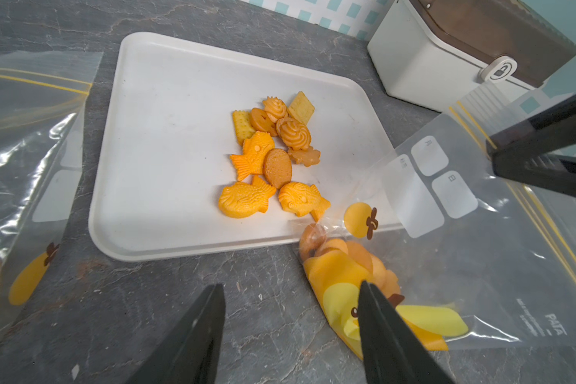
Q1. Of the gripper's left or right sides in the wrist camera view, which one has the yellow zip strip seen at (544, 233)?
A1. right

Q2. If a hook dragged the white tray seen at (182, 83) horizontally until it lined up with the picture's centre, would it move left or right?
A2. right

